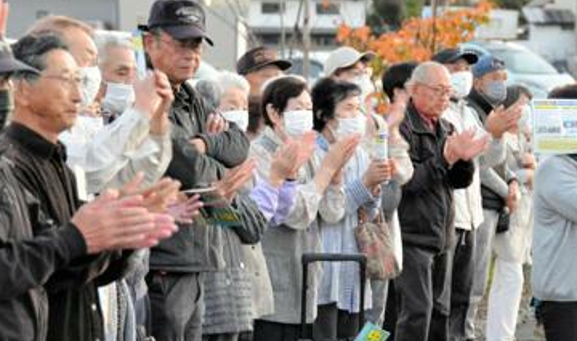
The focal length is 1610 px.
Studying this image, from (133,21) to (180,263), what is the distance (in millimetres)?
42146

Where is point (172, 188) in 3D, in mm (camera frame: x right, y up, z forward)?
(-367, -56, 5093)

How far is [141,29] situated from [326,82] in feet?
6.79

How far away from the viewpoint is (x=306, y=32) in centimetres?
1816

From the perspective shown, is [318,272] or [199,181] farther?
[318,272]

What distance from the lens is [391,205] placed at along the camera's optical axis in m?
9.60

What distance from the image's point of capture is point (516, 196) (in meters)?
11.9

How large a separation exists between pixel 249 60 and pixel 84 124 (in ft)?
9.52

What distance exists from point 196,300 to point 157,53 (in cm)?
111

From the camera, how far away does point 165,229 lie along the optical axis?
494cm

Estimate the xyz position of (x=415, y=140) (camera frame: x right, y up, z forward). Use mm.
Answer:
(813, 195, 10259)

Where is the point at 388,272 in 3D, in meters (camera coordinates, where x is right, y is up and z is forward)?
(0.57, -0.59, 9.19)

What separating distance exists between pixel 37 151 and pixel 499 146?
6.65 m

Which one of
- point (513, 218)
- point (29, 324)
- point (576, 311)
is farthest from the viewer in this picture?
point (513, 218)

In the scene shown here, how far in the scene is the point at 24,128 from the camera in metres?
5.36

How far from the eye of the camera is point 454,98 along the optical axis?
11.4 meters

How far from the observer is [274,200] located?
310 inches

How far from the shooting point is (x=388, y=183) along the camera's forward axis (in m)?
9.58

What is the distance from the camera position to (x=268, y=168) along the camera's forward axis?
26.9ft

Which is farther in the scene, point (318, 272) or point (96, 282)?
point (318, 272)

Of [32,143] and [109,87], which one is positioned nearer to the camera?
[32,143]

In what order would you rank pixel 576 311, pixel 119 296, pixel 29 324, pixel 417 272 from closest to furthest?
pixel 29 324
pixel 119 296
pixel 576 311
pixel 417 272

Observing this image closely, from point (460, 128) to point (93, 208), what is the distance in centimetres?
652
